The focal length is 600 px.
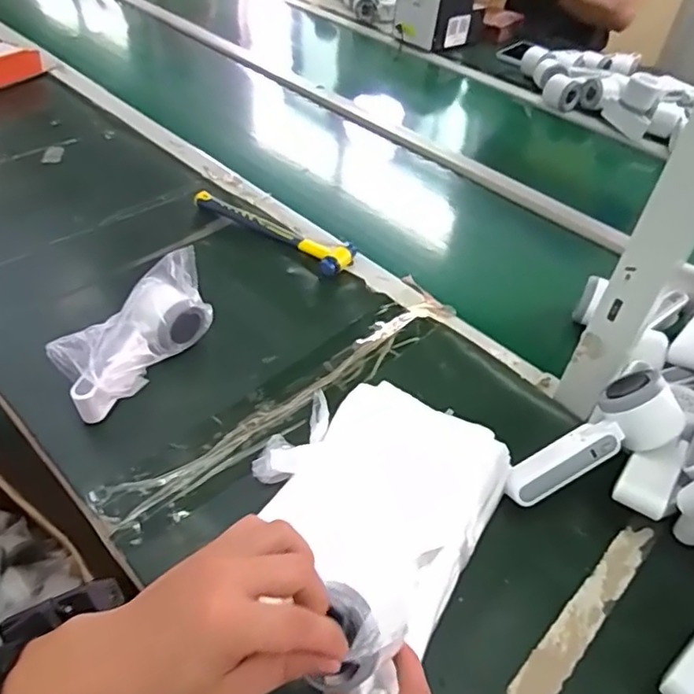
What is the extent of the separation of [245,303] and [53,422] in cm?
24.4

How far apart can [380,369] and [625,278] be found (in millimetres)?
252

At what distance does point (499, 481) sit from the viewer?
513mm

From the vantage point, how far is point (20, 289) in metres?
0.70

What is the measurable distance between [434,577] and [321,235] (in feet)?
1.65

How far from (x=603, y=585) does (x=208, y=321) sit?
0.46 metres

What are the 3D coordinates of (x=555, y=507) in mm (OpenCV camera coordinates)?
(189, 145, 539)

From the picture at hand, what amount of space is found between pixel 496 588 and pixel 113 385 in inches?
15.12

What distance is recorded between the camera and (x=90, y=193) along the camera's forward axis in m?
0.85

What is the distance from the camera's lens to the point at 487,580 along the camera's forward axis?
491mm

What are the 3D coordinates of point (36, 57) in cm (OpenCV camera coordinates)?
(-56.3, -52.6, 108.3)

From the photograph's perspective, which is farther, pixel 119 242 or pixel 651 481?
pixel 119 242

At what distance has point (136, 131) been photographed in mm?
1001

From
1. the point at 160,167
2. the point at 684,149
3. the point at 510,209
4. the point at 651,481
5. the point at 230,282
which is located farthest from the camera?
the point at 510,209

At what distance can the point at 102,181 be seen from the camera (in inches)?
34.58

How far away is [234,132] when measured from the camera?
6.211 feet

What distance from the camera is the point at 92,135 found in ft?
3.21

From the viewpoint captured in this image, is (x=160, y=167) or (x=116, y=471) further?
(x=160, y=167)

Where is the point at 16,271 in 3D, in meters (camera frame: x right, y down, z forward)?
(-0.389, -0.089, 0.702)

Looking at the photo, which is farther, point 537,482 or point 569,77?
point 569,77

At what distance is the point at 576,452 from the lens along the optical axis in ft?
1.67

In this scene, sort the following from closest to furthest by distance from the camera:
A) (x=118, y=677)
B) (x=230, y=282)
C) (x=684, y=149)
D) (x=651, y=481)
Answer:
(x=118, y=677), (x=684, y=149), (x=651, y=481), (x=230, y=282)

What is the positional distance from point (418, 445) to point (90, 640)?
30.2 centimetres
